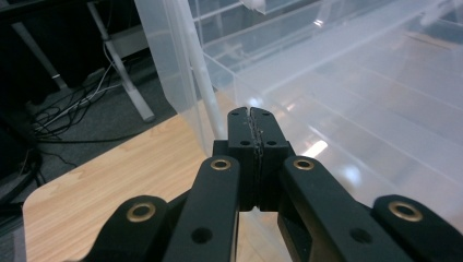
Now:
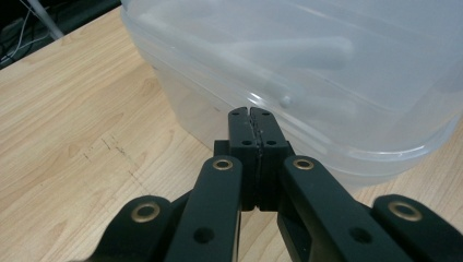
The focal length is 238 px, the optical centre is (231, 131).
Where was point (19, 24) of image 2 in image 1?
[100, 72]
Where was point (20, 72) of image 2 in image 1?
[117, 158]
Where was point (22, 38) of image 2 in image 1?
[100, 85]
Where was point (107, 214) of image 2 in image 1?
out of view
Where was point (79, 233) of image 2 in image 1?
out of view
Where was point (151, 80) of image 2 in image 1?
hidden
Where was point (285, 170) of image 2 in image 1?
on the gripper
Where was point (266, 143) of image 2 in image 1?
on the gripper
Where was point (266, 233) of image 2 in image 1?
out of view
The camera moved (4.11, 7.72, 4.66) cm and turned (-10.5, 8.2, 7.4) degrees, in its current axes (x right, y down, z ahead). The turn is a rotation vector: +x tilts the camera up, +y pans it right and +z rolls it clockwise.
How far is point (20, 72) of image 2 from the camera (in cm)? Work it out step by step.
Match in image 1: (117, 158)
Lens distortion: small
Without the rotation = (117, 158) rotated by (10.5, -8.2, -7.4) degrees = (75, 133)
Parallax in y = 133 - 72 = 61 px
Pixels from centre = 133 - 131 = 2 px
Depth = (focal length × move down - pixels from centre × move ahead) / parallax = (238 × 7.72 - 2 × 4.66) / 61 = (1837.36 - 9.32) / 61 = 1828.04 / 61 = 30.0 cm
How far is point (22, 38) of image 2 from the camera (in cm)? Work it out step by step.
Match in image 1: (100, 85)
Lens distortion: small
Without the rotation = (100, 85) rotated by (10.5, -8.2, -7.4) degrees = (34, 53)
Parallax in y = 53 - 38 = 15 px
Pixels from centre = 53 - 131 = -78 px
Depth = (focal length × move down - pixels from centre × move ahead) / parallax = (238 × 7.72 - (-78) × 4.66) / 15 = (1837.36 - (-363.48)) / 15 = 2200.84 / 15 = 146.7 cm
